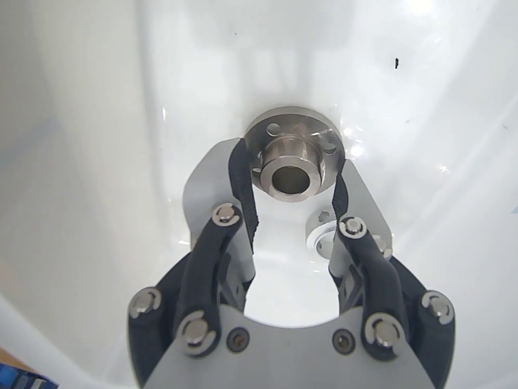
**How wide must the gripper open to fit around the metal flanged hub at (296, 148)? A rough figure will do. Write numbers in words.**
five centimetres

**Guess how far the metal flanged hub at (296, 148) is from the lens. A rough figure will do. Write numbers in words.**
twelve centimetres

